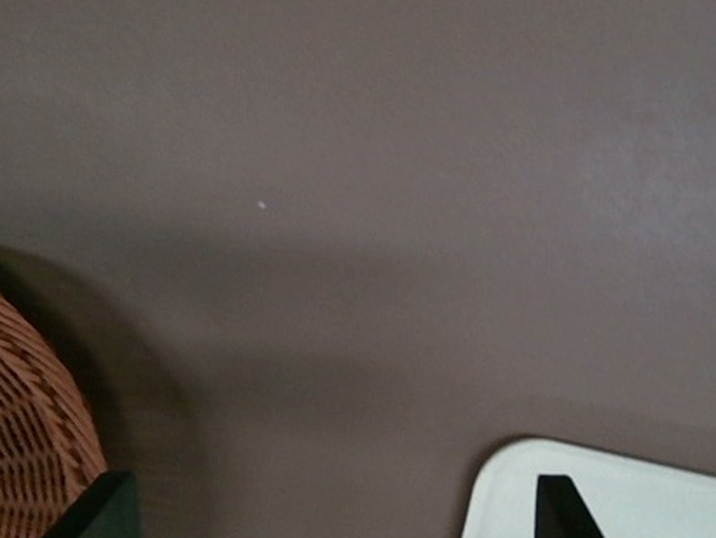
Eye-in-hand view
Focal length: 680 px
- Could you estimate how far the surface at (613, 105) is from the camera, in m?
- 0.328 m
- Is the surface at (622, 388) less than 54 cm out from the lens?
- yes
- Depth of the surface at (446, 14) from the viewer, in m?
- 0.335 m
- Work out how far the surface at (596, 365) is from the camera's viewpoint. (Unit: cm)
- 34.0 cm
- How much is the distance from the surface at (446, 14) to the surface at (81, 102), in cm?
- 19.5 cm
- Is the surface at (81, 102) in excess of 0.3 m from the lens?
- yes
